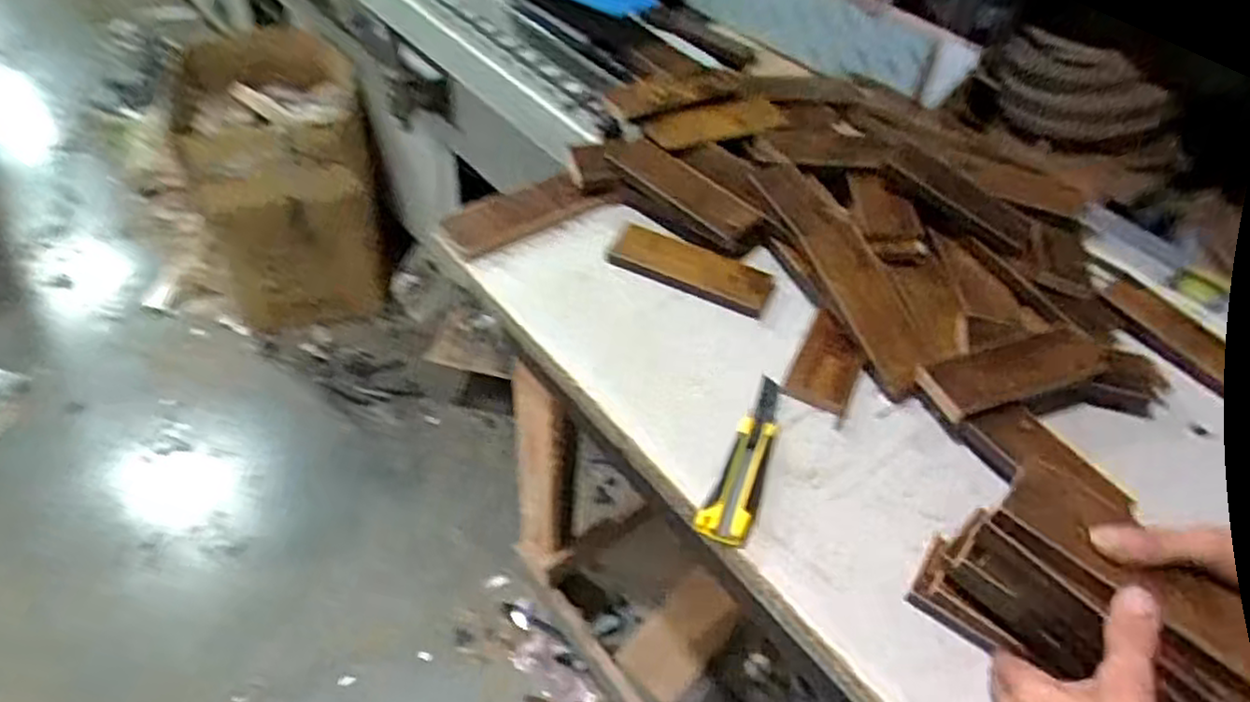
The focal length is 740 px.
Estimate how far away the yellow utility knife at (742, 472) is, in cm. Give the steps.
Edge pixels: (779, 385), (706, 538)
Real span parallel to the image plane ≈ 14.6 cm
Apparent span = √((779 − 706)² + (538 − 385)²) = 170 px
Distance = focal length × real span / apparent span = 740 × 14.6 / 170 = 63.6 cm
